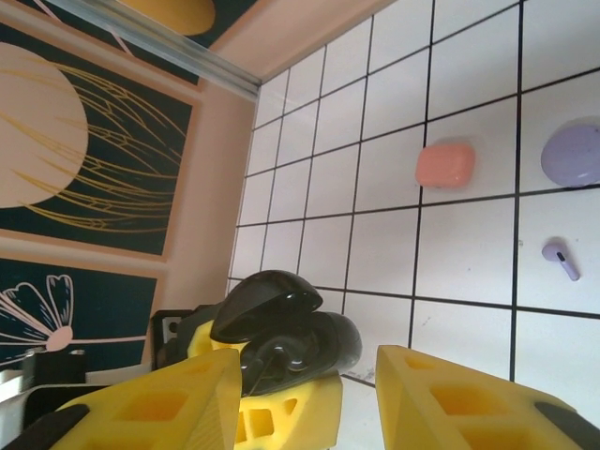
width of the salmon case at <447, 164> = 0.059 metres
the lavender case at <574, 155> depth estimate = 0.286 metres
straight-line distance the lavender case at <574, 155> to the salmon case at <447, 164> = 0.107 metres
